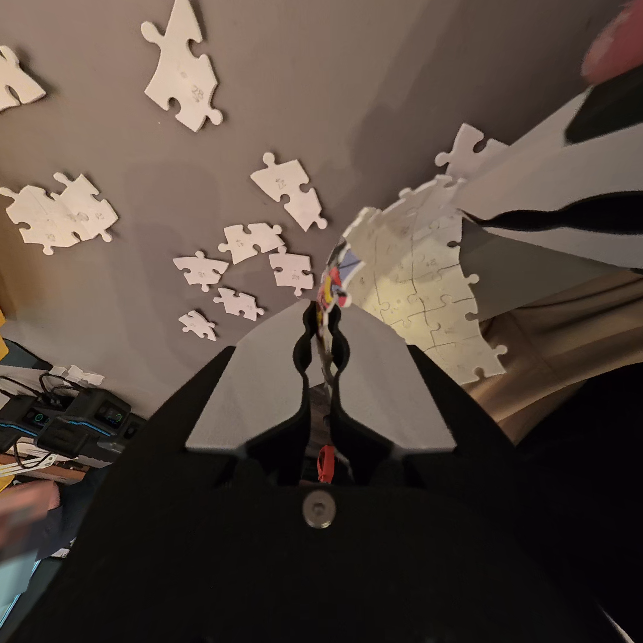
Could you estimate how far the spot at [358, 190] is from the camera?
Its depth is about 142 mm.
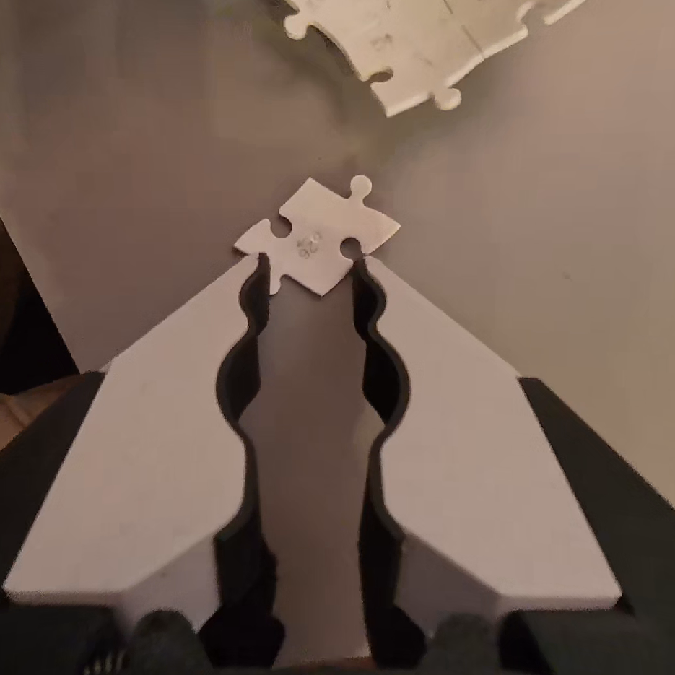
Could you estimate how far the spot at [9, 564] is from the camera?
Its depth is about 65 mm.
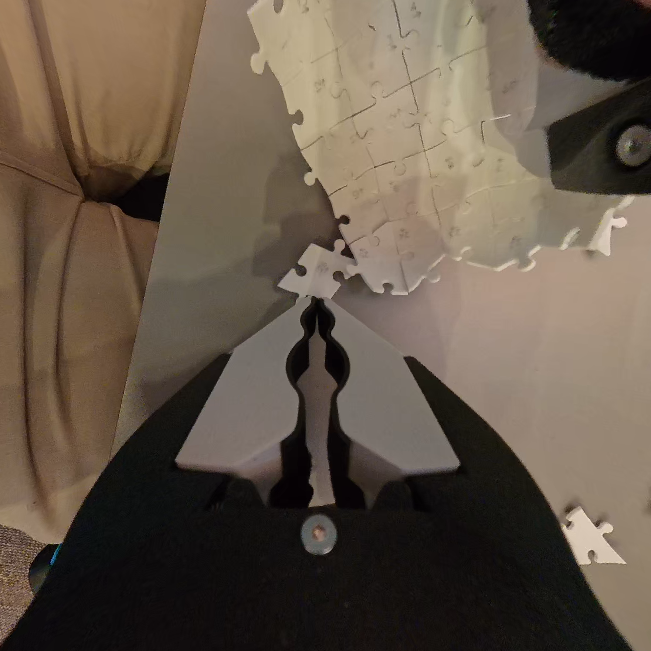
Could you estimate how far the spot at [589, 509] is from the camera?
Its depth is about 172 mm.
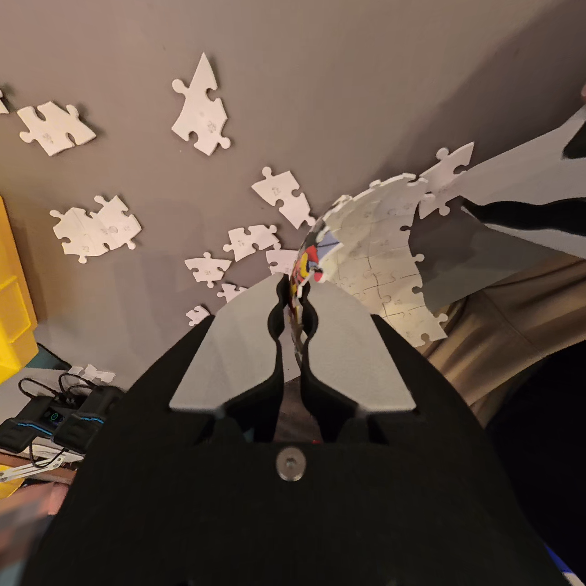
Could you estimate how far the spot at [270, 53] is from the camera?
Its depth is about 116 mm.
